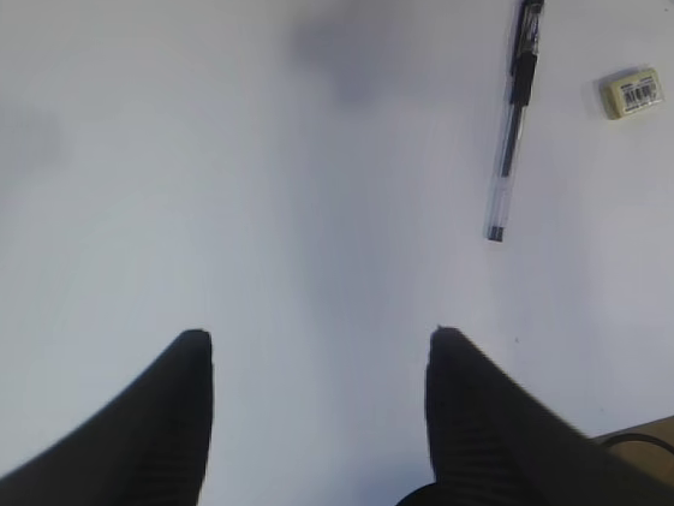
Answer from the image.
From the point of view of a person staring straight into this camera, is the eraser toward their left or right?

left

Which side, right or left, should the arm veer to deliberately nudge the eraser?

right

